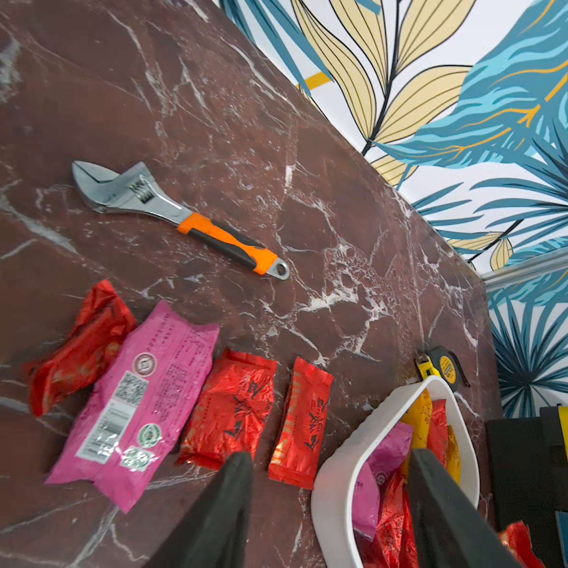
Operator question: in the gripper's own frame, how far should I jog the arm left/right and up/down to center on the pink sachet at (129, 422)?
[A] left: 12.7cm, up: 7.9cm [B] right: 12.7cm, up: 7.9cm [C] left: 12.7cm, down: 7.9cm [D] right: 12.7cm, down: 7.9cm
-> [C]
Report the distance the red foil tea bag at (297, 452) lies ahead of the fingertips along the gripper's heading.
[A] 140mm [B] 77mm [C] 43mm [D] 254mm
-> [A]
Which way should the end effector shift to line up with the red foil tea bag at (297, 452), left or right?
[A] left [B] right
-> [A]
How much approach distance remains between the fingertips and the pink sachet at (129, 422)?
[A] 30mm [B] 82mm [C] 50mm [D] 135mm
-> [B]
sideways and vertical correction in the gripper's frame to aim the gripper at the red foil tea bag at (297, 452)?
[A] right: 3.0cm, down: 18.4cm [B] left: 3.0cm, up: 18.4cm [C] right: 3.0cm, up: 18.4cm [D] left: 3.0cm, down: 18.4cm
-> [D]
